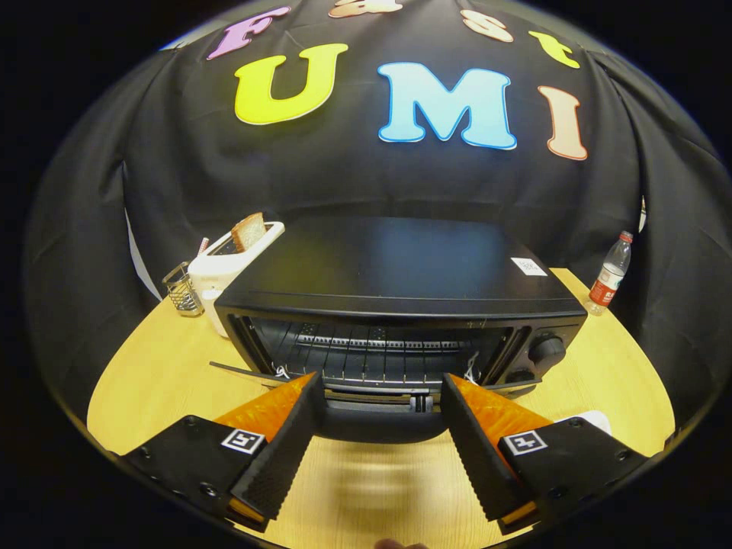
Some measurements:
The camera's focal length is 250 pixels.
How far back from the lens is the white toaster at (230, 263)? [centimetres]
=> approx. 30.7 centimetres
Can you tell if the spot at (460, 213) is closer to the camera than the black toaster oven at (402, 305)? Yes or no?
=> no
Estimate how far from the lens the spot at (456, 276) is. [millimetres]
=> approx. 199 millimetres
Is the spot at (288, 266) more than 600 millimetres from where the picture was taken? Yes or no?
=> no
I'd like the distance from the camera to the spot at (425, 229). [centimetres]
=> approx. 30.5 centimetres
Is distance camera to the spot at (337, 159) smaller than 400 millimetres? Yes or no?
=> no
